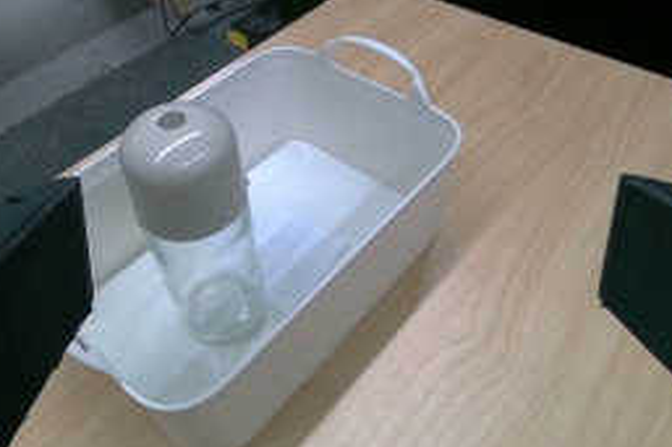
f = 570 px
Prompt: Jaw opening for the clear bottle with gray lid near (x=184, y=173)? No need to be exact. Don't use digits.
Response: Five centimetres.

